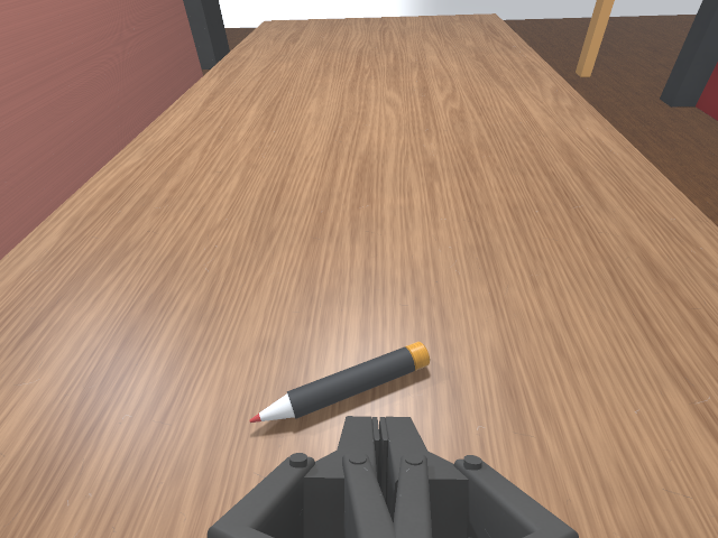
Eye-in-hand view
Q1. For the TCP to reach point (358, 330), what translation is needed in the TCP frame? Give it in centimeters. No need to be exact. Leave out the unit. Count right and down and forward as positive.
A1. (-1, -1, 14)

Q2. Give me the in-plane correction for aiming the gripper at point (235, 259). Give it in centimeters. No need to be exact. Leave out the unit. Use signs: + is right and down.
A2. (-11, -6)

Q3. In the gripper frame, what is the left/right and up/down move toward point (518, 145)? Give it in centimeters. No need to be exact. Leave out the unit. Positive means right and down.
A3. (18, -18)

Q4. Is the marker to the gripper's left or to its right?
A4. left

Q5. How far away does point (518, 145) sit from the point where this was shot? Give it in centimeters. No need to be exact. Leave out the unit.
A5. 47

